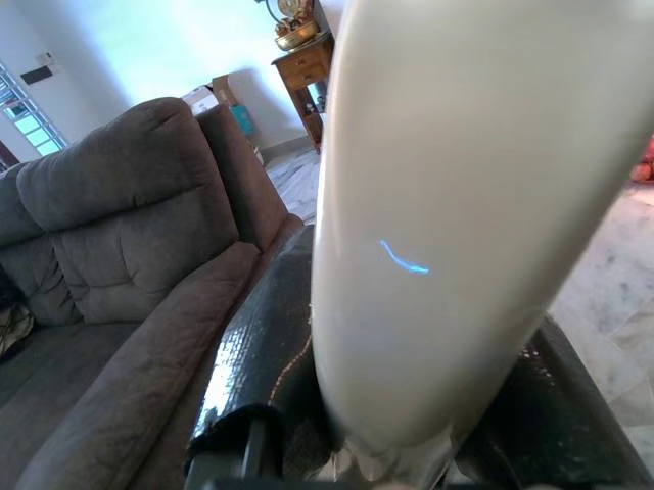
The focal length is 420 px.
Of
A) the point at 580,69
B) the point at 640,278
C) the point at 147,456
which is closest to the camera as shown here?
the point at 580,69

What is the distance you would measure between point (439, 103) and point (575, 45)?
0.063ft

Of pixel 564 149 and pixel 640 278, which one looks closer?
pixel 564 149

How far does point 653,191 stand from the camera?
1.347 meters

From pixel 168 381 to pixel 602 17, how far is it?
0.899 metres

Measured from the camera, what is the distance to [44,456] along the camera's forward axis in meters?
0.775

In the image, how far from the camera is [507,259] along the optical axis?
0.065 meters

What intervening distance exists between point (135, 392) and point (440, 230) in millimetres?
888

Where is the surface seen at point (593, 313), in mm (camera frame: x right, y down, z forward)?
(710, 196, 1097)

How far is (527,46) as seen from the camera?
5.9 cm

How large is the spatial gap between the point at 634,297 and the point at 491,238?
1.293m

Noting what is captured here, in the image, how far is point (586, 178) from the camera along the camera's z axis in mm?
60

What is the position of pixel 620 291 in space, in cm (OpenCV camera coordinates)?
(79.4, 13.8, 111.2)

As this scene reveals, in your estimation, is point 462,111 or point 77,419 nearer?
point 462,111

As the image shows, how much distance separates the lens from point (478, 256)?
0.215 feet

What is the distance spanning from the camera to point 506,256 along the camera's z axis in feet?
0.212

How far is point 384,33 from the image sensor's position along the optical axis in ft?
0.206

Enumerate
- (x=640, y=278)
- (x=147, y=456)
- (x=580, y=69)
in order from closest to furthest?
(x=580, y=69), (x=147, y=456), (x=640, y=278)

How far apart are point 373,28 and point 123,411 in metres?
0.893

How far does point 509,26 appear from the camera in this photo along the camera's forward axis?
5.8 cm

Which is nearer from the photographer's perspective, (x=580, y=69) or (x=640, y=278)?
(x=580, y=69)

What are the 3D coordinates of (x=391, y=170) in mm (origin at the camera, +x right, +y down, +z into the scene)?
(11, -11, 66)
